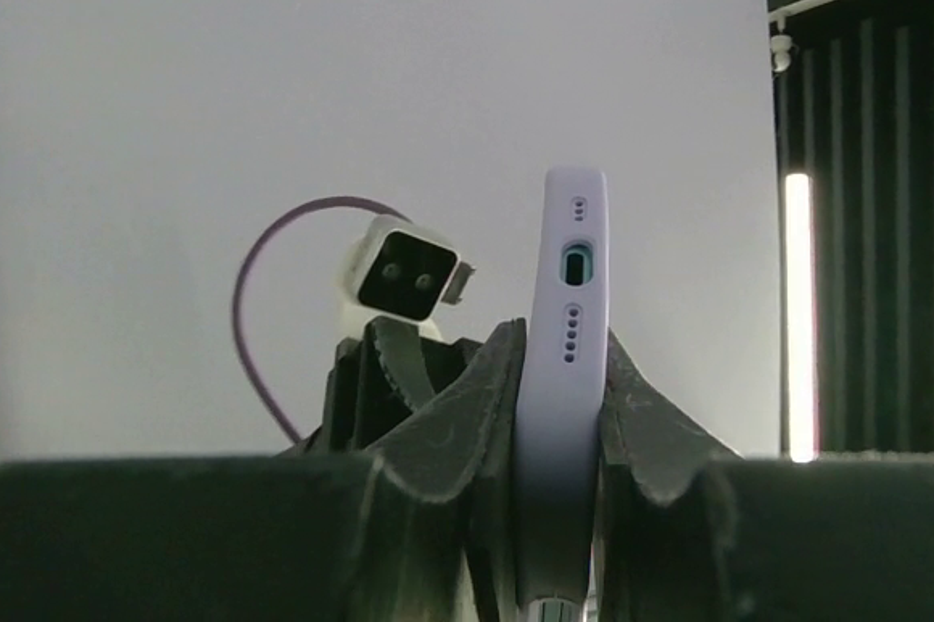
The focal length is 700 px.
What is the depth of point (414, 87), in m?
0.814
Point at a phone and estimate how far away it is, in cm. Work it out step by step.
Pixel: (562, 384)
Opposite edges: (518, 392), (602, 398)
Apparent size = √((602 - 518)² + (398 - 392)²) = 84 px
True size ≈ 1.2 cm
Distance from the camera = focal length · true size / apparent size = 700 · 1.2 / 84 = 10.0 cm
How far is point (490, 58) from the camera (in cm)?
83.8
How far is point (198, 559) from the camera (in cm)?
3.1
